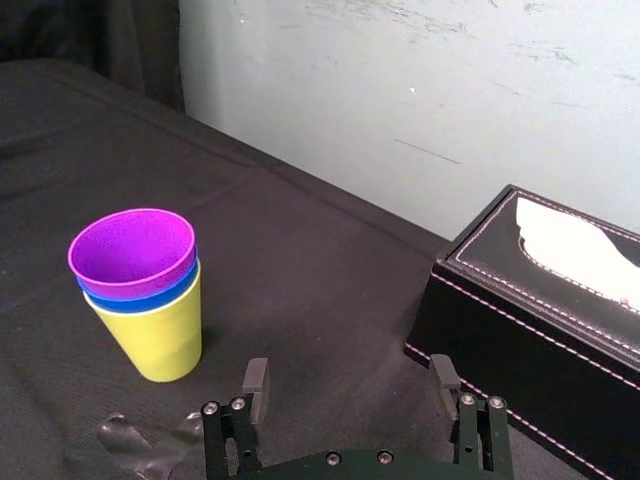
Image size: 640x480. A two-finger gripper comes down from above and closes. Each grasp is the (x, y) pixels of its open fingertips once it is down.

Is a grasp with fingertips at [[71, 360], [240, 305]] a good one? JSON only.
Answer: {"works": false, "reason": "slips"}

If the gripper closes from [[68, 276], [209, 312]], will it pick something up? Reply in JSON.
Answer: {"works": true}

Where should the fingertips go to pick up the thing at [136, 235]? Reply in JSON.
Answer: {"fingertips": [[65, 306], [217, 260]]}

